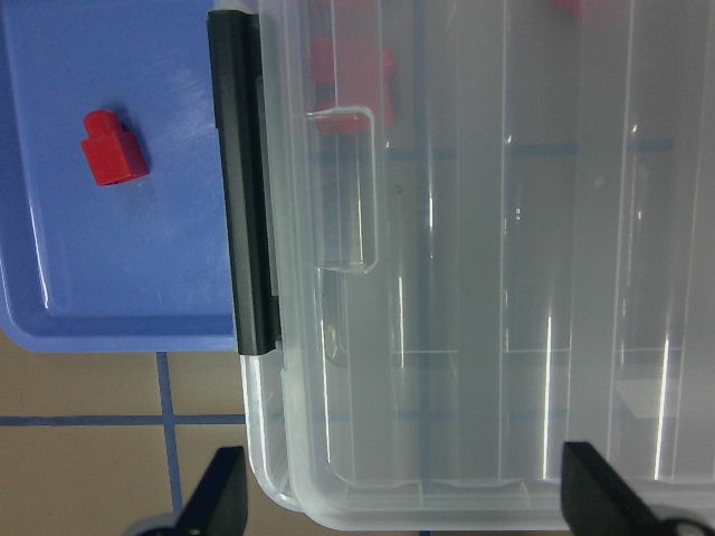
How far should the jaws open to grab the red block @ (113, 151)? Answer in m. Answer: Roughly 0.04 m
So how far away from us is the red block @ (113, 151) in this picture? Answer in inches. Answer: Roughly 16 in
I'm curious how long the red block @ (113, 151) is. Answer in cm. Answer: Roughly 6 cm
